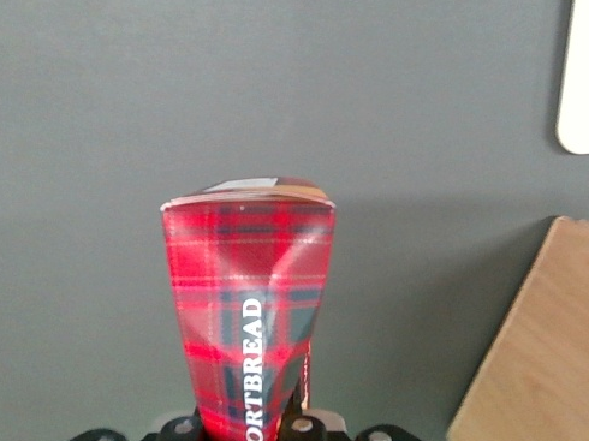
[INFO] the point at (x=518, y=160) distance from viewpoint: 22.3 inches.
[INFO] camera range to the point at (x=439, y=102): 21.2 inches.
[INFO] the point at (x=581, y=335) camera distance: 19.3 inches.
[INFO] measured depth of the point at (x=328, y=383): 25.4 inches.
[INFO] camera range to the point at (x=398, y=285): 23.9 inches.
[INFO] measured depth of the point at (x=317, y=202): 4.2 inches.
